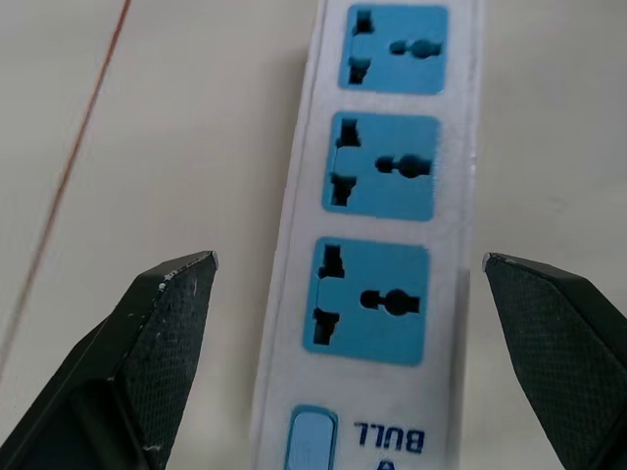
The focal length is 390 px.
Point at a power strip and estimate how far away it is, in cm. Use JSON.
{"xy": [360, 376], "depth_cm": 9.0}
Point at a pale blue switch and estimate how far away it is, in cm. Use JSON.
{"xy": [312, 433], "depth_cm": 8.9}
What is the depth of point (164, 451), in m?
0.07
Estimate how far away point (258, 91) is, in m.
0.15
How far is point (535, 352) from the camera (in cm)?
7.8
